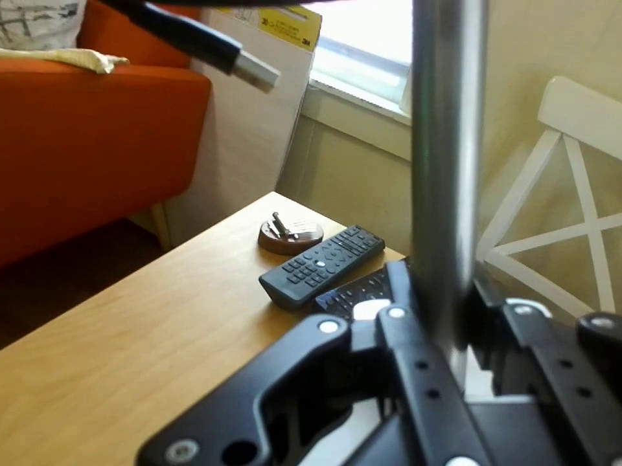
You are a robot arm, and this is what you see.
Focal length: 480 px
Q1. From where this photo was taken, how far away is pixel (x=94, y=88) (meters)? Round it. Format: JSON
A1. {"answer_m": 1.00}

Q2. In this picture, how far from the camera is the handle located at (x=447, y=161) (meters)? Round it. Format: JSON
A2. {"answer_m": 0.12}

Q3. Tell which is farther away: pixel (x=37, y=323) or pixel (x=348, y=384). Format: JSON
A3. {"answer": "pixel (x=37, y=323)"}

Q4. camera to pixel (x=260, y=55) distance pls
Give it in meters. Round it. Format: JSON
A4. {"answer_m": 1.19}

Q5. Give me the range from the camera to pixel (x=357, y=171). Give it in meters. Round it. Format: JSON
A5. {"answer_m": 1.27}

